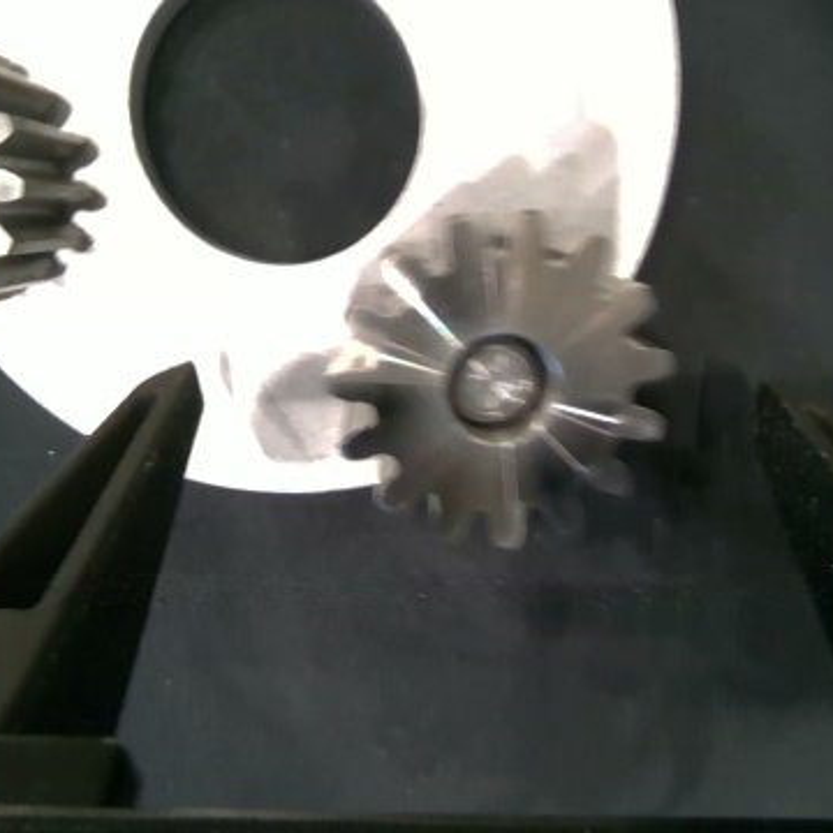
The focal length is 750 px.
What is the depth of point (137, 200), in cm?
13.3
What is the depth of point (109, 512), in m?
0.09
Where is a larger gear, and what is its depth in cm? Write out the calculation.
Location: (498, 366)
Edges: (348, 455), (651, 300)
Apparent size = sqrt((651 - 348)^2 + (455 - 300)^2) = 340 px
Real size: about 5.0 cm
Distance from the camera = focal length * real size / apparent size = 750 * 5.0 / 340 = 11.0 cm
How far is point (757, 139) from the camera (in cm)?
14.1
